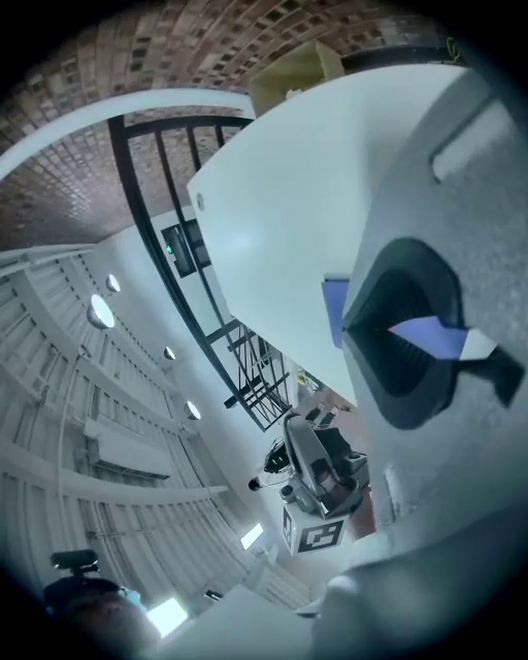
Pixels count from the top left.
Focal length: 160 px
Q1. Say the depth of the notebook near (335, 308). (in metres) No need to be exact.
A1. 0.3

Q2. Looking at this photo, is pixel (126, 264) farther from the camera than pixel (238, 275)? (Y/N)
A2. Y

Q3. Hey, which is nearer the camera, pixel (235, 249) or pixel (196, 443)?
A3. pixel (235, 249)

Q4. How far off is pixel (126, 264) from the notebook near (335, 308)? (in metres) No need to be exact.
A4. 6.3

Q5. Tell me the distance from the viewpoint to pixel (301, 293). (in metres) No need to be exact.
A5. 0.3

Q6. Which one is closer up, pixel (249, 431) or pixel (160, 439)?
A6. pixel (160, 439)

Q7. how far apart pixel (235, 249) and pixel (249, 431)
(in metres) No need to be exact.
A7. 4.9

